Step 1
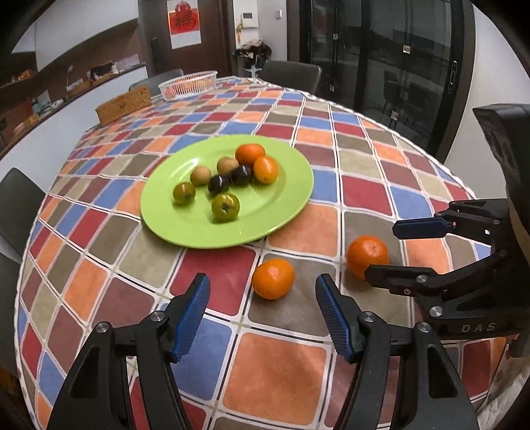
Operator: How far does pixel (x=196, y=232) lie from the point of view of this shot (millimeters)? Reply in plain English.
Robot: It's about 192 millimetres away.
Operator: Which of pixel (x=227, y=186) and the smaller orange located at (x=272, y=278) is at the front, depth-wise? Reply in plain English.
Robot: The smaller orange located at (x=272, y=278) is in front.
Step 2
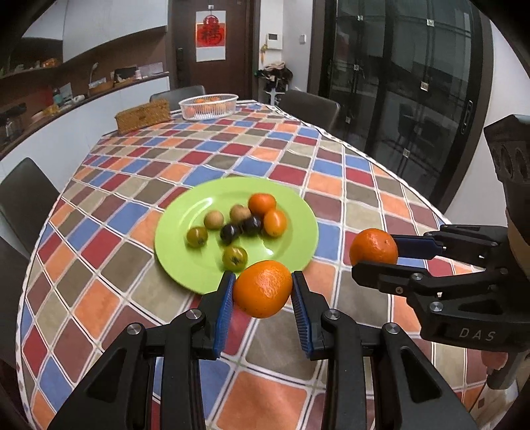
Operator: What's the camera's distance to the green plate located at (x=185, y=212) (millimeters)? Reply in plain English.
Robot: 289 millimetres, roughly.
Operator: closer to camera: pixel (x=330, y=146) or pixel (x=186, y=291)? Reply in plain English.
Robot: Pixel (x=186, y=291), I think.
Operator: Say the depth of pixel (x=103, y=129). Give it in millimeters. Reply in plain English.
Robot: That's 1271 millimetres.
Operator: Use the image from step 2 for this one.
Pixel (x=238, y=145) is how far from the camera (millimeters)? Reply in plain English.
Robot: Pixel (x=238, y=145) sits about 504 millimetres away.
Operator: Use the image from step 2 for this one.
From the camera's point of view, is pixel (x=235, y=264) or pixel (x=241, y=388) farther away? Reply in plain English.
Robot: Pixel (x=235, y=264) is the more distant one.
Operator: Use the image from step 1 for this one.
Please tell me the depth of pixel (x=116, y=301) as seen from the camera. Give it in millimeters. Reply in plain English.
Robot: 156 millimetres from the camera.
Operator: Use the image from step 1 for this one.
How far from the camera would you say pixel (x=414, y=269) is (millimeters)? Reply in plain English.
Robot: Looks like 100 millimetres.
